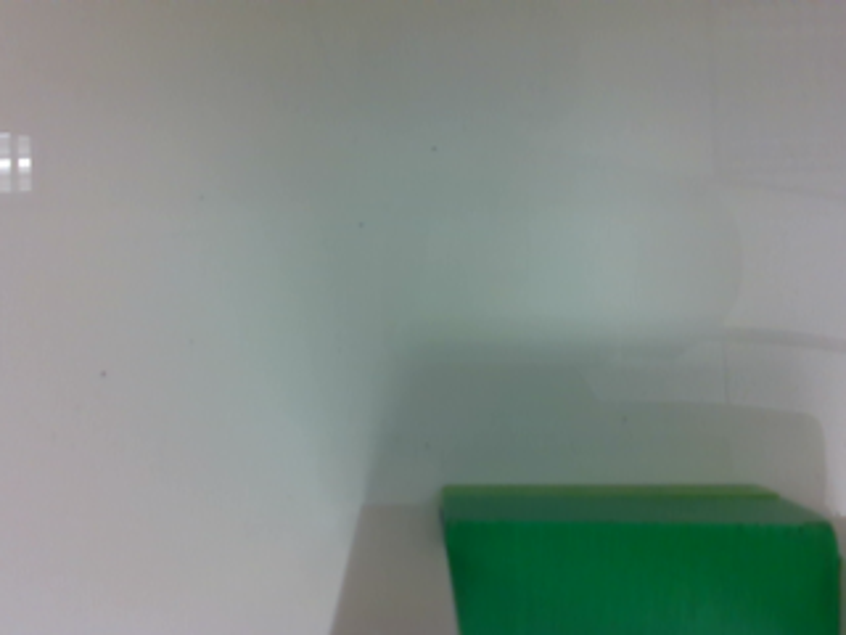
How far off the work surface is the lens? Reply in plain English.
The camera is 6.1 inches above the work surface.
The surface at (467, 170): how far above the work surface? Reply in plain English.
The surface at (467, 170) is 0.0 inches above the work surface.
